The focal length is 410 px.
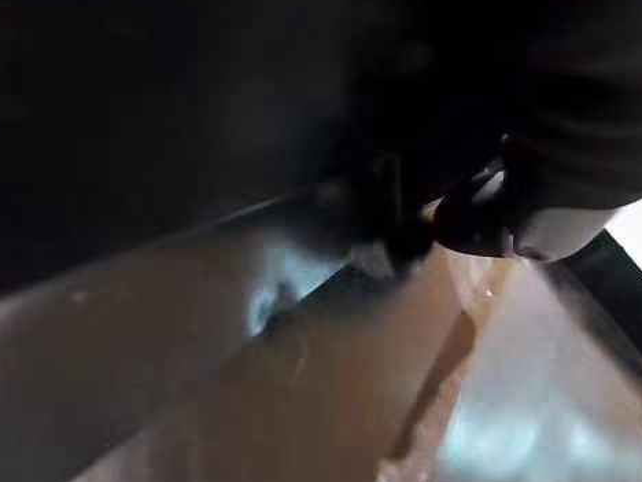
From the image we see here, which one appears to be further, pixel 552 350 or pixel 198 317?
pixel 552 350

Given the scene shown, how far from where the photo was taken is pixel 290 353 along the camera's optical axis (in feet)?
0.265

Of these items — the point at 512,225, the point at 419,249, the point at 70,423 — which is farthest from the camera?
the point at 419,249

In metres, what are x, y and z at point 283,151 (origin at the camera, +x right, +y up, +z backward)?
(-0.008, 0.019, -0.088)

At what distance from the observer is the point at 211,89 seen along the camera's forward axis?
6.9 centimetres

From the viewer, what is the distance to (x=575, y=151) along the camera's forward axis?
2.73 inches

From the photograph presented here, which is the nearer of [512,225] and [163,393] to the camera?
[163,393]

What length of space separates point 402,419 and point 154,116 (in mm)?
81

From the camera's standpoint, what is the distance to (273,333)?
81 mm

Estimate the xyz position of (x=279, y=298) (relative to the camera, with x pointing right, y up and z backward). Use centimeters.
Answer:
(-0.9, -1.2, -8.6)

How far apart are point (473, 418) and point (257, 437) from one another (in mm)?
71

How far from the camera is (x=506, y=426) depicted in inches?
4.93

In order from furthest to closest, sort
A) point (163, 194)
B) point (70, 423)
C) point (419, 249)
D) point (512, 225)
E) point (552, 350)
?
point (552, 350) → point (419, 249) → point (512, 225) → point (163, 194) → point (70, 423)

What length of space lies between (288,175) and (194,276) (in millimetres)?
34

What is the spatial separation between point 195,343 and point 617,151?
0.239ft

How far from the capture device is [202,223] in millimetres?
81

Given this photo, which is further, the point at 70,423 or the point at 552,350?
the point at 552,350

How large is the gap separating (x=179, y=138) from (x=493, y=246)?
8.9 cm

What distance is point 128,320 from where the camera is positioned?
2.45 inches

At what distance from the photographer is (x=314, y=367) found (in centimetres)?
8.4

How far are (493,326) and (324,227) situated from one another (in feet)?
0.264

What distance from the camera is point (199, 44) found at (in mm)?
63

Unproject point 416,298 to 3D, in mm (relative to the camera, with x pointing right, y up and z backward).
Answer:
(28, -17, -122)
